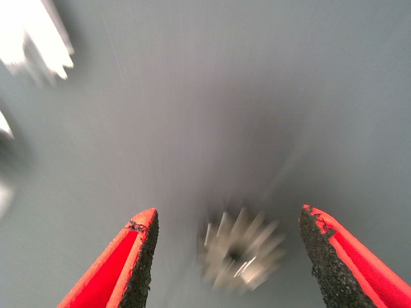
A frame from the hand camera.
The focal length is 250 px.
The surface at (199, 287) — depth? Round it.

Looks like 0.20 m.

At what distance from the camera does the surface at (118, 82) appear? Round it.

Its depth is about 0.18 m.

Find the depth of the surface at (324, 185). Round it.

0.20 m from the camera.

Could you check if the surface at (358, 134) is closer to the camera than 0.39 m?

yes

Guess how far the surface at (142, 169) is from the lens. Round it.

Depth: 0.18 m.

